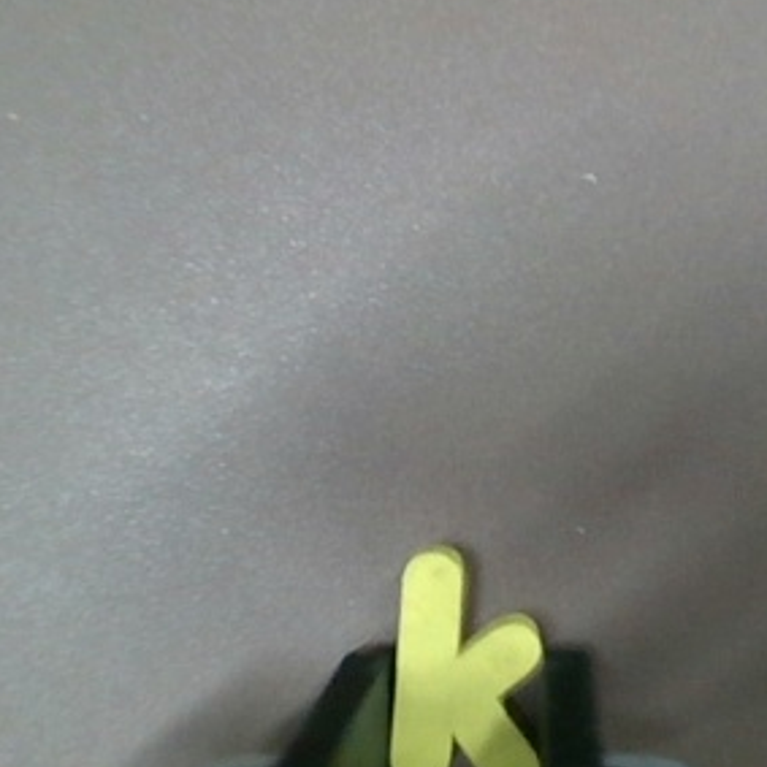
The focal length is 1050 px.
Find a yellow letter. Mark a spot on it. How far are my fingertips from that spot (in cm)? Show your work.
Where the fingertips would meet: at (457, 712), depth ≈ 16.4 cm
Yellow letter: at (451, 684), depth ≈ 15.2 cm
Ahead = object depth − fingertip depth = 15.2 − 16.4 = -1.2 cm
Right of the fingertips ≈ 0.0 cm
Down from the fingertips ≈ -0.9 cm
Total distance = √(ahead² + right² + down²) = √((-1.2)² + 0.0² + (-0.9)²) = 1.5 cm
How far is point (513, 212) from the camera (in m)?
0.162
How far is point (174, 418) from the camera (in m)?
0.158
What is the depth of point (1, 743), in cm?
15.4
